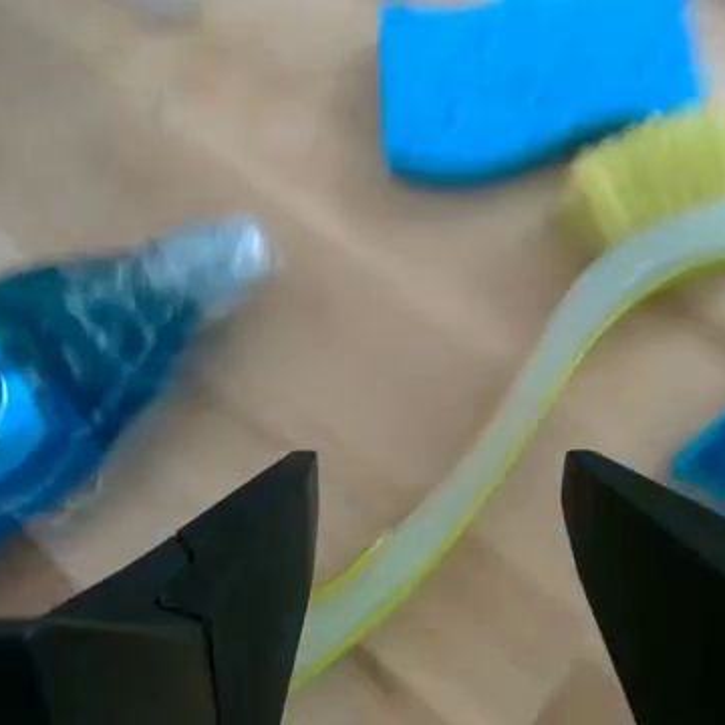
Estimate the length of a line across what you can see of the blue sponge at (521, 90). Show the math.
Physical size ≈ 10.1 cm
Edge pixels: (384, 98), (698, 81)
Apparent size = √((698 − 384)² + (98 − 81)²) = 314 px
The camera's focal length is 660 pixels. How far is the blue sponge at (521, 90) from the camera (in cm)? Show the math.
Distance = focal length × physical size / apparent size = 660 × 10.1 / 314 = 21.2 cm
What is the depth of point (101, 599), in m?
0.06
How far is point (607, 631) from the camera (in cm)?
9.1
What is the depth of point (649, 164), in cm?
19.0
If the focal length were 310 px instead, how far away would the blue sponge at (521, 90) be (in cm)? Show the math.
Distance = focal length × physical size / apparent size = 310 × 10.1 / 314 = 10.0 cm
